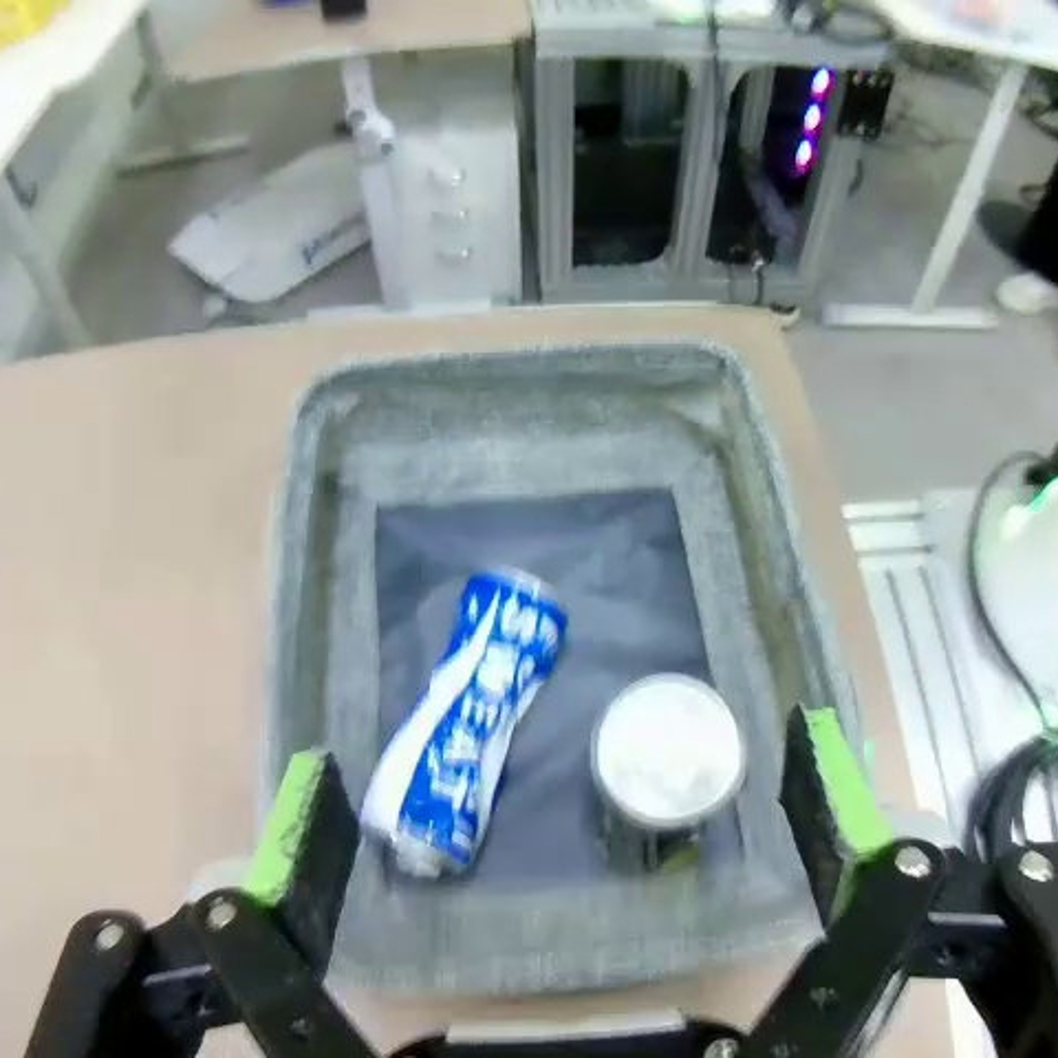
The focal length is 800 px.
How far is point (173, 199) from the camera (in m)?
2.064
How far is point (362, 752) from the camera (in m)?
0.352
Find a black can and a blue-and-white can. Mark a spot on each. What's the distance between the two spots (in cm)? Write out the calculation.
Black can: pixel (666, 757), depth: about 25.1 cm
Blue-and-white can: pixel (470, 721), depth: about 31.7 cm
Difference across the image: about 6.8 cm
Depth difference = 31.7 - 25.1 = 6.6 cm
Distance = sqrt(difference across the image^2 + depth difference^2) = sqrt(6.8^2 + 6.6^2) = 9.5 cm
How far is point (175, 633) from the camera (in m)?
0.395
